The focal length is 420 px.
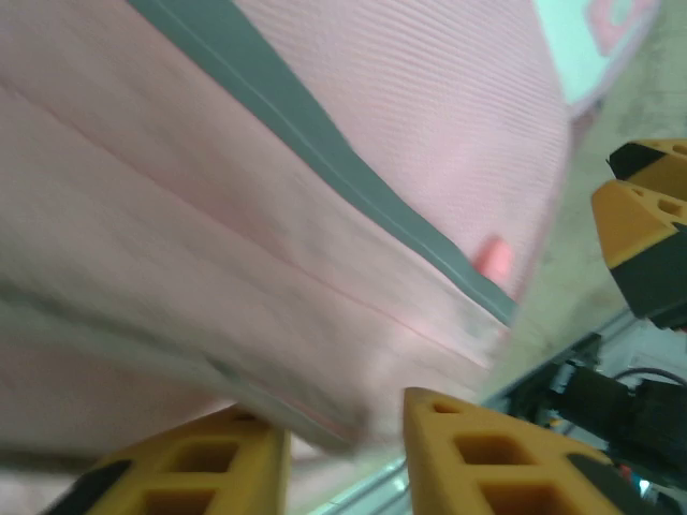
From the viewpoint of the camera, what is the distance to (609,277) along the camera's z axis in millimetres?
509

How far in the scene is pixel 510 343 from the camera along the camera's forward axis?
0.38 meters

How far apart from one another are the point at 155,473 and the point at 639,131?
1.779 feet

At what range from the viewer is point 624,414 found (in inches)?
15.74

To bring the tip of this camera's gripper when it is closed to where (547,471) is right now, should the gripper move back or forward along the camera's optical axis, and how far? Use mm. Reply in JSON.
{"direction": "back", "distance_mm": 33}

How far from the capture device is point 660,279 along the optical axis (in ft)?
0.64

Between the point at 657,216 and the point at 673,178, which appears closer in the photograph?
the point at 657,216

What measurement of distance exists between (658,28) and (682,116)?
17.3 centimetres

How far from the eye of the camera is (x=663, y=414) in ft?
1.24

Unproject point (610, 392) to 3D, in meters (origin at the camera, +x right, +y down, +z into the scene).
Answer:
(0.274, 0.139, 0.418)

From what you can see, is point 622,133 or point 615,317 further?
point 615,317

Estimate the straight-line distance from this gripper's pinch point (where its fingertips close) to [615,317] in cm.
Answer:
61.2

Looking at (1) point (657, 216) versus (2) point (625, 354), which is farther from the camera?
(2) point (625, 354)

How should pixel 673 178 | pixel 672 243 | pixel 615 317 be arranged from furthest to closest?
pixel 615 317
pixel 673 178
pixel 672 243

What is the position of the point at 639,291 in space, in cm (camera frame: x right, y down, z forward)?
(14.7, 1.8, 20.3)

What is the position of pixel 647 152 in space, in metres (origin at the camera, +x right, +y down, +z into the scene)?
(0.171, -0.056, 0.229)

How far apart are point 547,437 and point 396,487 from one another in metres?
0.29

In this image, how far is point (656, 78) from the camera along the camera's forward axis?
0.43 m

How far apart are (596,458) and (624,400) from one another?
17.02 inches

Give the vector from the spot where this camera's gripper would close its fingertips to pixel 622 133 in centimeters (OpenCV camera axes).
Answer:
(28.5, -15.7, 32.5)

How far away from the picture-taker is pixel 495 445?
0.07m

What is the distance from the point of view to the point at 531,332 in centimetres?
40.6

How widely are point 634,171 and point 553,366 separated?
0.29 m

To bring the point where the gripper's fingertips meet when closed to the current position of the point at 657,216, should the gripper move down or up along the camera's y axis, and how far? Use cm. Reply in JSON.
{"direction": "up", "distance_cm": 5.2}

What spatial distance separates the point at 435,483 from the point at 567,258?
1.326 feet

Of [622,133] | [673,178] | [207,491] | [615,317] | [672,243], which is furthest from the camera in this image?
[615,317]

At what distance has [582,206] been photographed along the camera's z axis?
1.323ft
